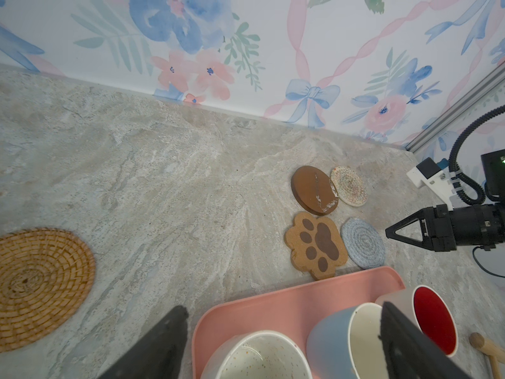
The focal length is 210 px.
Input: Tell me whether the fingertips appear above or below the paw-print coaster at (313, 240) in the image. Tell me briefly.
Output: The fingertips appear below the paw-print coaster at (313, 240) in the image.
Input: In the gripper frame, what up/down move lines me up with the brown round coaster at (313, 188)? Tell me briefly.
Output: Move the gripper 9.8 cm down.
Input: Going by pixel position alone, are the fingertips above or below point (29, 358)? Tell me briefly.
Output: In the image, the fingertips are above point (29, 358).
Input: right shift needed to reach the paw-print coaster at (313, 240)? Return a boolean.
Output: True
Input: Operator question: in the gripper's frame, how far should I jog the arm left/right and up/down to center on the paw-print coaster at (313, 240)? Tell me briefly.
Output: Shift 5.7 cm to the right and 14.6 cm down.
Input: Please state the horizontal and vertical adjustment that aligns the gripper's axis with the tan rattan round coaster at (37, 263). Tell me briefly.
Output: It's 24.7 cm to the left and 6.9 cm down.
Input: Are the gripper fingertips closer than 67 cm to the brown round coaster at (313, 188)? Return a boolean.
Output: True
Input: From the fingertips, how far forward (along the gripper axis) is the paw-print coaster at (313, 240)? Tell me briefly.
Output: Around 23.1 cm forward.
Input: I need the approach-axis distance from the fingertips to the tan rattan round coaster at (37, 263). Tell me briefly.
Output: About 9.9 cm, forward only.
